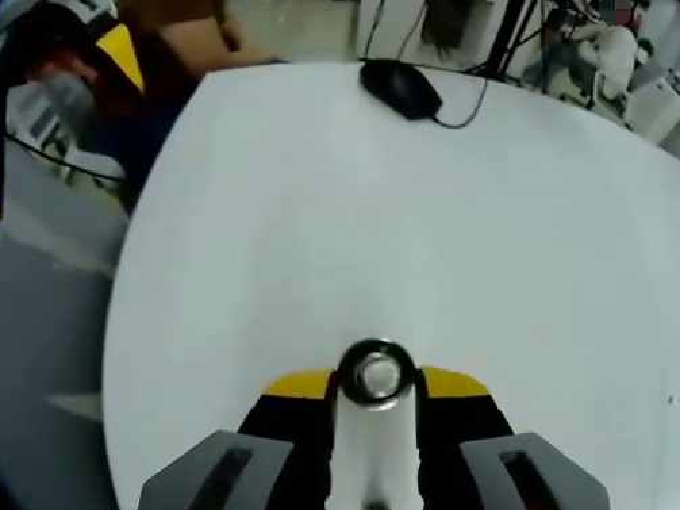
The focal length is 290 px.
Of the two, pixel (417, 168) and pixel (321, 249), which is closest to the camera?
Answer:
Looking at pixel (417, 168) and pixel (321, 249), the camera sits closer to pixel (321, 249).
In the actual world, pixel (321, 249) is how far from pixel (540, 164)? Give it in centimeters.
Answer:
The actual distance between pixel (321, 249) and pixel (540, 164) is close to 26.1 centimetres.
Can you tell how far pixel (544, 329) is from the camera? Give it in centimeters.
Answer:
Looking through the camera, pixel (544, 329) is about 18.2 centimetres away.
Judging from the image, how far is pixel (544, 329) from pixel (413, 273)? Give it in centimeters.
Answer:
Measured in 3D, the distance from pixel (544, 329) to pixel (413, 273) is 12.1 centimetres.
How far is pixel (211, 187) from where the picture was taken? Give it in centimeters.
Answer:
Seen from the camera, pixel (211, 187) lies at a depth of 24.0 centimetres.
